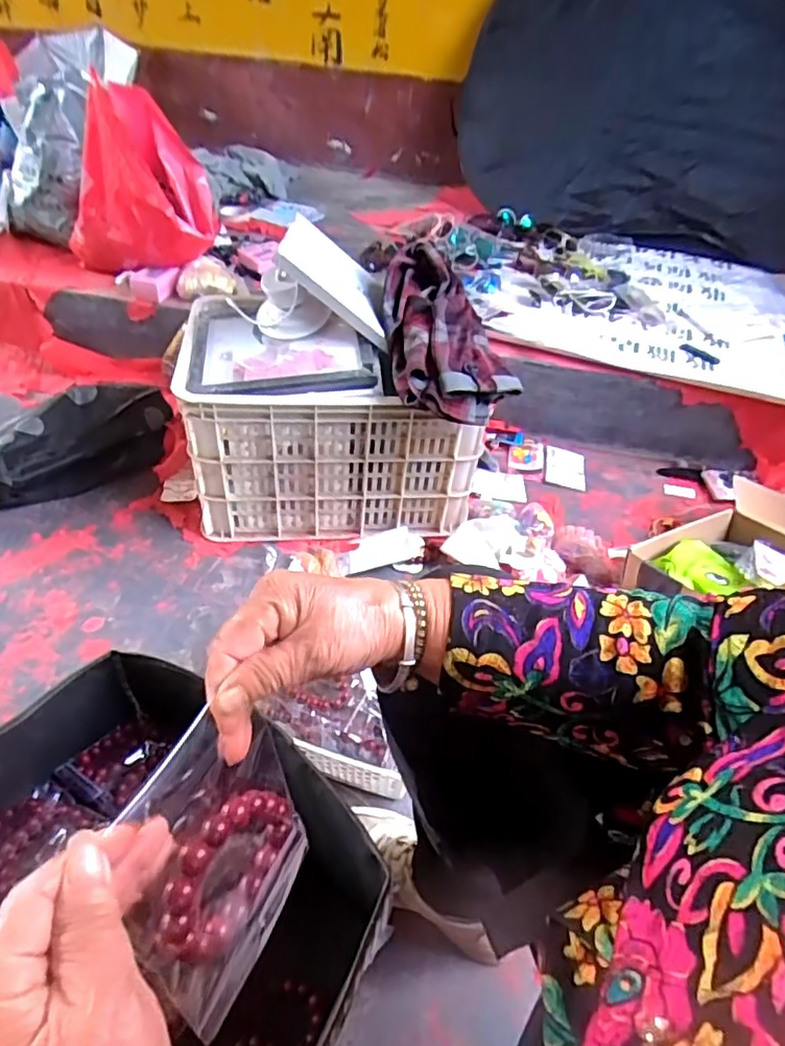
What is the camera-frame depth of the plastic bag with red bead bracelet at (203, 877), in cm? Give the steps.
Opposite edges: (269, 726), (140, 965)
Physical size parallel to the image plane ~ 14.1 cm
Size in the image = sqrt((269 - 140)**2 + (965 - 726)**2) = 272 px
Focal length ~ 610 px
Distance from the camera = focal length * physical size / size in the image = 610 * 14.1 / 272 = 31.6 cm
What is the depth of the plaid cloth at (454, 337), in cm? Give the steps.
Opposite edges: (389, 262), (485, 425)
Physical size parallel to the image plane ~ 30.3 cm
Size in the image = sqrt((485 - 389)**2 + (425 - 262)**2) = 189 px
Distance from the camera = focal length * physical size / size in the image = 610 * 30.3 / 189 = 97.8 cm
